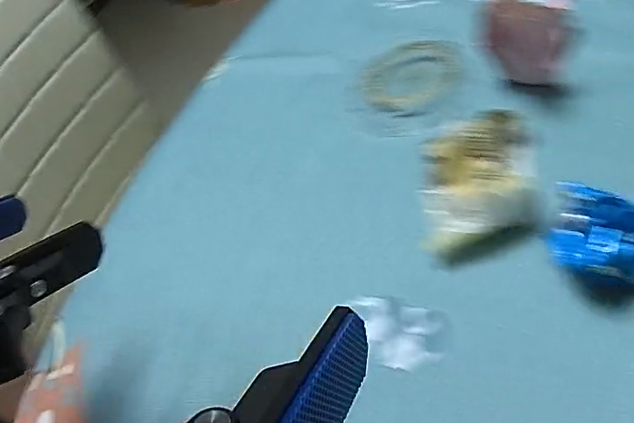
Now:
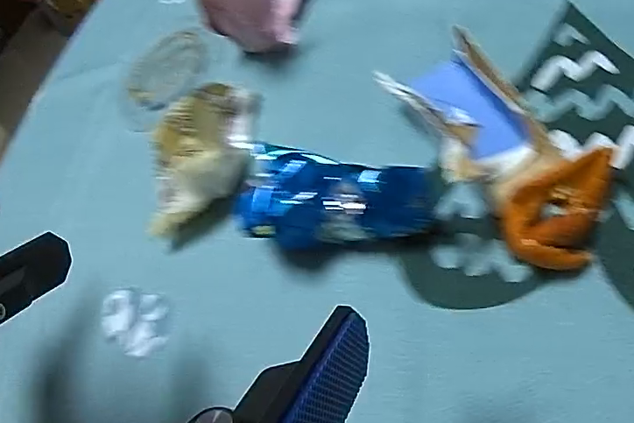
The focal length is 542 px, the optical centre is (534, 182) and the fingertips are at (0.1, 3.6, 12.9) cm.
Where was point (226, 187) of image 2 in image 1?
[521, 217]
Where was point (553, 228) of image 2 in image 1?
out of view
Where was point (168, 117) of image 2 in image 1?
[460, 136]
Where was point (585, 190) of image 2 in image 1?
out of view
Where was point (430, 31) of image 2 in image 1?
out of view
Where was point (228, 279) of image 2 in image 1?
[517, 304]
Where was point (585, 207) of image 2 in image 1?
out of view
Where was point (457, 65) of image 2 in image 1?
out of view
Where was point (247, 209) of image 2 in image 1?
[579, 246]
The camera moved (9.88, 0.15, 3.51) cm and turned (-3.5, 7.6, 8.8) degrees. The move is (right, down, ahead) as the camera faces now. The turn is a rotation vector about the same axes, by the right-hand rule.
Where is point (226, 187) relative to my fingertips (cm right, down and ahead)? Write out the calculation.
In image 1: (521, 217)
Lens distortion: too large to triangulate
Depth ≈ 21.2 cm
Right of the camera ≈ -13.6 cm
Down from the camera ≈ 0.3 cm
From the fingertips = (right, down, depth) - fingertips = (-13.6, 0.3, 21.2) - (0.1, 3.6, 12.9) = (-13.7, -3.3, 8.3) cm
Between the fingers? no
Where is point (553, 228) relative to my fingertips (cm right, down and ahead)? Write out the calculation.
In image 1: out of view, so can't triangulate
Depth ≈ 18.3 cm
Right of the camera = (x - centre x) * depth / focal length = (553 - 534) * 18.3 / 542 = 0.6 cm
Down from the camera = (y - centre y) * depth / focal length = (228 - 182) * 18.3 / 542 = 1.6 cm
From the fingertips = (right, down, depth) - fingertips = (0.6, 1.6, 18.3) - (0.1, 3.6, 12.9) = (0.5, -2.0, 5.4) cm
Between the fingers? no
